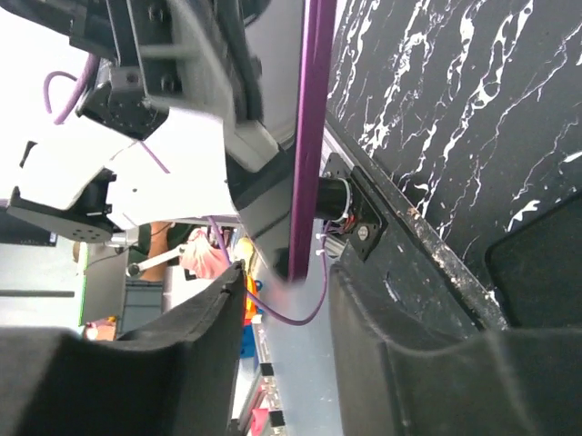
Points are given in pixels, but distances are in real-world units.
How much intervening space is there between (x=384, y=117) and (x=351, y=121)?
3.48 inches

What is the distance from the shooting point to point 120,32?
173 millimetres

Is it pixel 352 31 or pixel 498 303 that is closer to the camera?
pixel 498 303

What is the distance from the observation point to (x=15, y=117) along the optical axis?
635mm

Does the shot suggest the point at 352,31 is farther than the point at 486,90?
Yes

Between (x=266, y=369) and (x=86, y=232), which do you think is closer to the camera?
(x=86, y=232)

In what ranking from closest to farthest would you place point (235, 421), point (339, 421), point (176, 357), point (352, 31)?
point (176, 357)
point (339, 421)
point (352, 31)
point (235, 421)

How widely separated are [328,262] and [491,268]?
1.045 ft

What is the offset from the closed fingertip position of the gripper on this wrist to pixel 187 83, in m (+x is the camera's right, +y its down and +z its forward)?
(-0.044, -0.080, 0.006)

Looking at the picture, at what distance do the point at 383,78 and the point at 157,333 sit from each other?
0.48 meters

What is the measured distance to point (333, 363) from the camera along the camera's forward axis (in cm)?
54.1

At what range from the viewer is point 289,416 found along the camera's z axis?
0.68 m

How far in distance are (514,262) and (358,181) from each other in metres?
0.28

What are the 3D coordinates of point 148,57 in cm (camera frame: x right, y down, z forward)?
(-6.5, -7.5, 16.1)

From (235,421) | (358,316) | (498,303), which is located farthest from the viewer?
(235,421)

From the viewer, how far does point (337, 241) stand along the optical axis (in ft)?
1.83

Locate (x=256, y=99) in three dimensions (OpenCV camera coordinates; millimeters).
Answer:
(-12, -43, 124)

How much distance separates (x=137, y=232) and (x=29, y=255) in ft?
9.09

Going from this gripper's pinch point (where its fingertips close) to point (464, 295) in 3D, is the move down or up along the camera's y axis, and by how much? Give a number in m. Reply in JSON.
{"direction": "down", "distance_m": 0.049}

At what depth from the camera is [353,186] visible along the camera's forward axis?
51.8 centimetres

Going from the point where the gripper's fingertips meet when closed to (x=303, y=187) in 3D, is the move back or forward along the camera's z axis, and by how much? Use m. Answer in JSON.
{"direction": "back", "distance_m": 0.040}

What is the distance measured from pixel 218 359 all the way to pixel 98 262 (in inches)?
37.60

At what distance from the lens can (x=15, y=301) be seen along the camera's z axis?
278.3 centimetres

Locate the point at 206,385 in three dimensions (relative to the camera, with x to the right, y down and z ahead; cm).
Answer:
(-1.8, 3.5, 7.5)

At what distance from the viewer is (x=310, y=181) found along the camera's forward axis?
0.356 ft

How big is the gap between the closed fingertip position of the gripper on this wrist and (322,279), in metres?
0.46

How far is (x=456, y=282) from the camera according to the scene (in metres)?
0.34
